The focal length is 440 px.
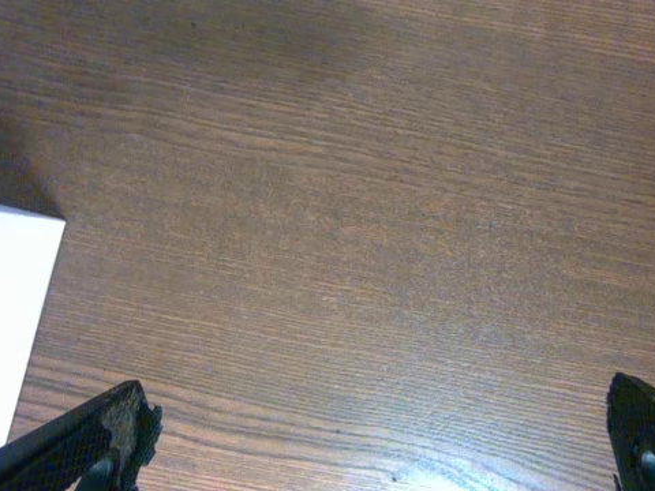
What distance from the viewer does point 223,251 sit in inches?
10.45

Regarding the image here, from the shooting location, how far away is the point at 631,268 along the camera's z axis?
25.5cm

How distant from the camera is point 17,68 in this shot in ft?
0.91

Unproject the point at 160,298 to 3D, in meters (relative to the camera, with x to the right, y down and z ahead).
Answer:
(-0.096, 0.031, 0.265)

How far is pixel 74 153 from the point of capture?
0.27 metres

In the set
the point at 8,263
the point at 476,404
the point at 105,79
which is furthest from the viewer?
the point at 105,79

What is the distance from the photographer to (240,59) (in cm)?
27.2

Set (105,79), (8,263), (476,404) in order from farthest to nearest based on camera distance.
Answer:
(105,79)
(476,404)
(8,263)

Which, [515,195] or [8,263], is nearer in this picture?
[8,263]

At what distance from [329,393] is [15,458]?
205 millimetres

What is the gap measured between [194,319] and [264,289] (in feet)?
0.14

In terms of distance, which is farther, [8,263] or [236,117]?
[236,117]

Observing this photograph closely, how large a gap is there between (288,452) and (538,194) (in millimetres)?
213

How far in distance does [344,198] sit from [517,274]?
0.373 feet

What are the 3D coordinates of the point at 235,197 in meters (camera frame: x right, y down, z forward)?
(-0.054, -0.029, 0.267)

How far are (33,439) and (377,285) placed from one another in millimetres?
204

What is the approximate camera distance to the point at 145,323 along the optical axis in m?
0.27

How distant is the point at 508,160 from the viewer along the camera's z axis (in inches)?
10.31

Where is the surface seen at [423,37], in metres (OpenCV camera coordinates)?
(0.060, -0.129, 0.269)

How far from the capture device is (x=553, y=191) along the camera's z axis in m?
0.26

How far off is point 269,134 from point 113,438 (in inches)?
8.30

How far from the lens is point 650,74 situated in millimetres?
262
